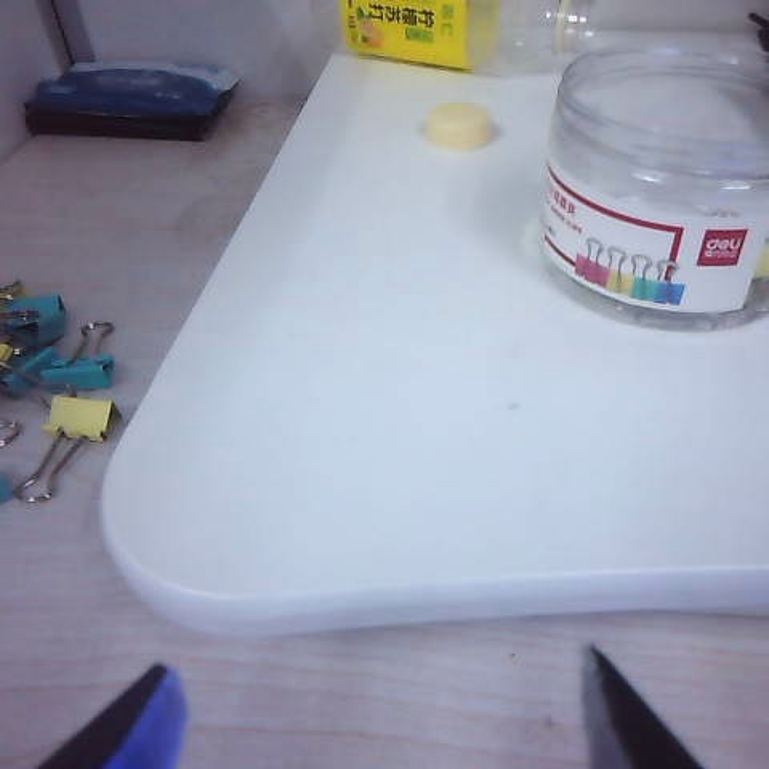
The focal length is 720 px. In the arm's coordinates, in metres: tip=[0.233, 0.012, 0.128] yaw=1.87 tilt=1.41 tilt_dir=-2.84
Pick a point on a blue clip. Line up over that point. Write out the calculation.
Blue clip: pixel (39, 332)
Spot straight below the gripper: below the image
Offset right in the image ≈ -0.183 m
Offset up in the image ≈ 0.226 m
Image right, in the arm's axes = (cos(yaw), sin(yaw)) = (cos(1.87), sin(1.87)) = (-0.295, 0.956)
Image up, in the arm's axes = (-sin(yaw), cos(yaw)) = (-0.956, -0.295)
Move = offset right · image right + offset up · image up = -0.183 · (-0.295, 0.956) + 0.226 · (-0.956, -0.295) = (-0.162, -0.242) m
New position = tip + move = (0.233, 0.012) + (-0.162, -0.242) = (0.071, -0.230) m
Length of the move = √((-0.162)² + (-0.242)²) = 0.291 m
Already lined up (within 0.02 m)? 0.291 ≥ 0.02, so no
